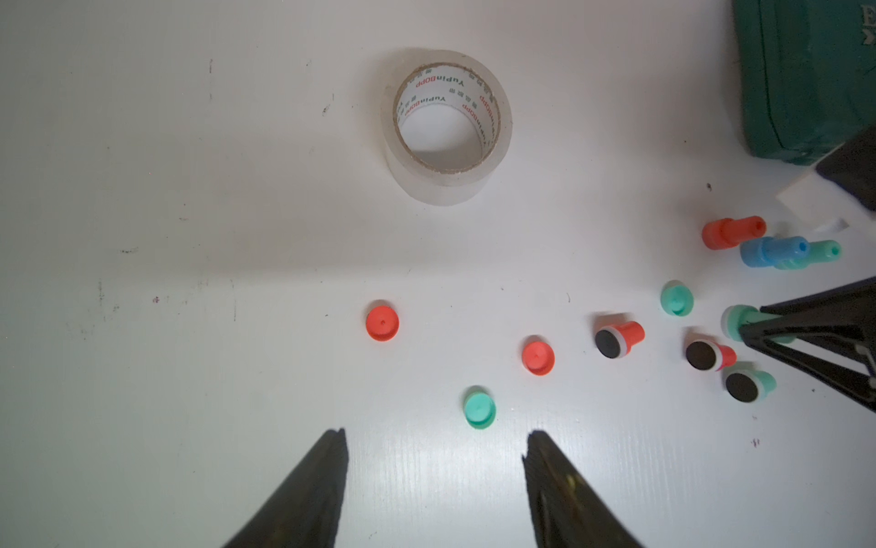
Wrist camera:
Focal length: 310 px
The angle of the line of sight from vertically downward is 8°.
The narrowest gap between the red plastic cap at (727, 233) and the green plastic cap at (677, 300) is 4.4 centimeters.
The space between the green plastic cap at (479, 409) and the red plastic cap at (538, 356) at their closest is 3.9 centimeters.
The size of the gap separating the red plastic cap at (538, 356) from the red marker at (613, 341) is 3.7 centimeters.
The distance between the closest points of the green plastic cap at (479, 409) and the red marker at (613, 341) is 9.9 centimeters.
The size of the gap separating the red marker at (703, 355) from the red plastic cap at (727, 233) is 8.3 centimeters.
